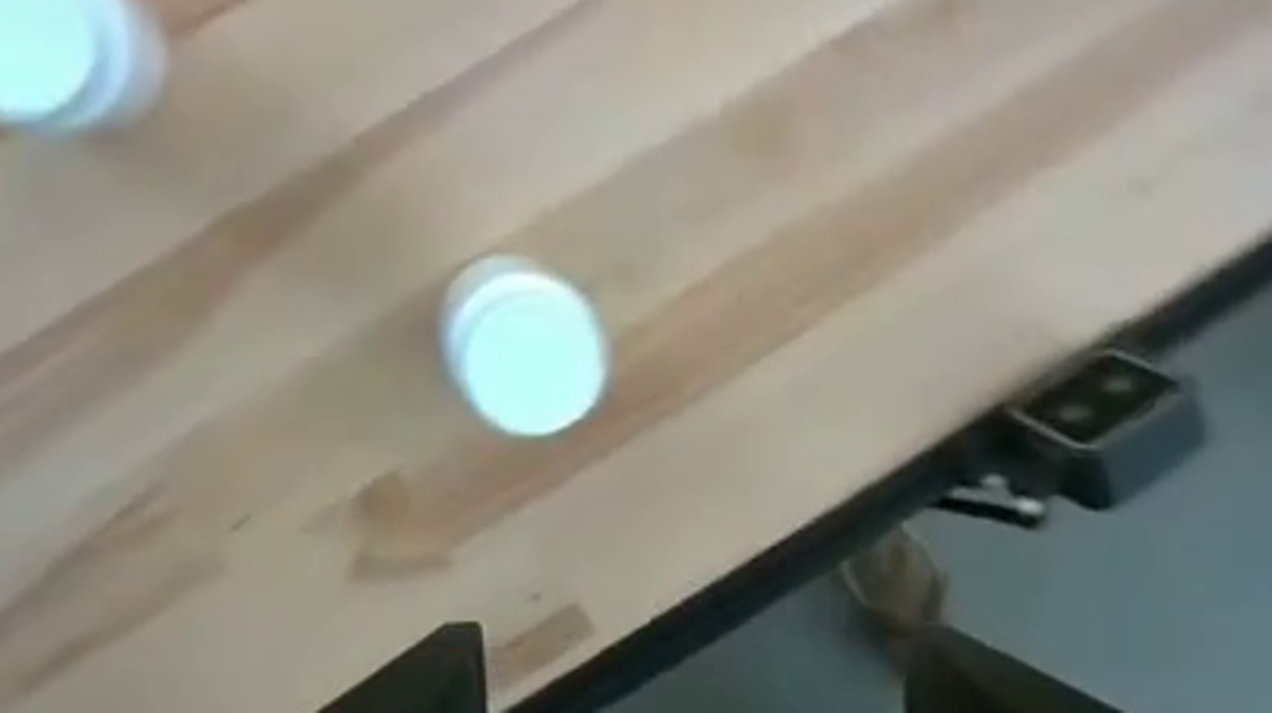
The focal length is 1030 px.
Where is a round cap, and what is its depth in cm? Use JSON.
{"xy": [525, 339], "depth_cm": 25.5}
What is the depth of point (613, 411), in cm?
34.0
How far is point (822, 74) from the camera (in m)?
0.32
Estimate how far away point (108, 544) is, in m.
0.32
